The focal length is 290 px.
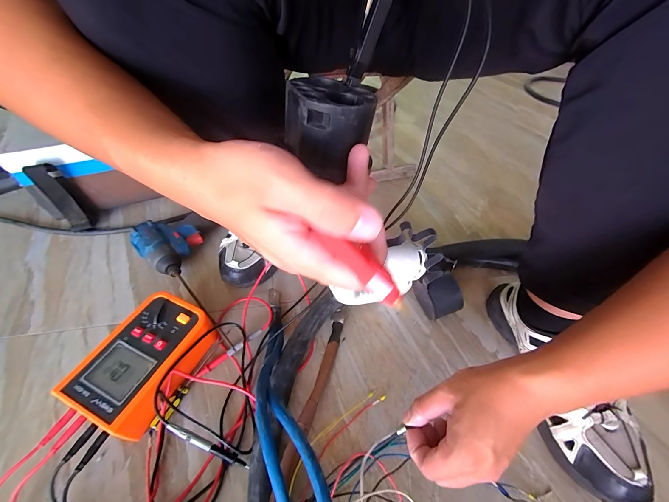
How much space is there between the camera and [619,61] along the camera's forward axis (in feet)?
0.586

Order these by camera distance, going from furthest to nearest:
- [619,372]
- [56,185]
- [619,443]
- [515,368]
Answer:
[56,185]
[619,443]
[515,368]
[619,372]

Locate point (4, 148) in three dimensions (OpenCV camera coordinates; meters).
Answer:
(-0.545, -0.170, 0.472)

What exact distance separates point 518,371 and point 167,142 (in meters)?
0.311

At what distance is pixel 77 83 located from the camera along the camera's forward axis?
0.580ft

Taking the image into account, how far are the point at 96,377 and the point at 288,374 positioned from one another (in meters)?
0.228

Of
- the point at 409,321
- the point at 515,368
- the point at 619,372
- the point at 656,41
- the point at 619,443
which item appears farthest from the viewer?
the point at 409,321

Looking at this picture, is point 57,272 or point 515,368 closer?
point 515,368

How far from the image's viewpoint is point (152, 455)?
0.332m

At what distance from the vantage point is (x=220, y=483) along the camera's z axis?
0.324m

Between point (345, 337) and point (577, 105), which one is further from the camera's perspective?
point (345, 337)

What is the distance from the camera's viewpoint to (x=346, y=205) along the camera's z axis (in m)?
0.142

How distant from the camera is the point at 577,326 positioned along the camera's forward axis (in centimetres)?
23.2

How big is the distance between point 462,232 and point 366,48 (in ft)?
1.636

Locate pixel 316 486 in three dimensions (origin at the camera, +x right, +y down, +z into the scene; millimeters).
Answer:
(-15, 201, 244)

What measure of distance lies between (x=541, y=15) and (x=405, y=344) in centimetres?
39.5

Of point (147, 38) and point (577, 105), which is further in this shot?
point (577, 105)

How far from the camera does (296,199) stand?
14.0cm

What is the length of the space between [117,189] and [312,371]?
1.765ft

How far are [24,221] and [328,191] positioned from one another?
0.786 m

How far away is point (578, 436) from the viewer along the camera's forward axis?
326mm

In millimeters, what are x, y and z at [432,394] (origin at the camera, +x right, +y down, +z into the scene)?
(95, 139, 276)

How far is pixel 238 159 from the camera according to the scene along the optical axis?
5.93 inches
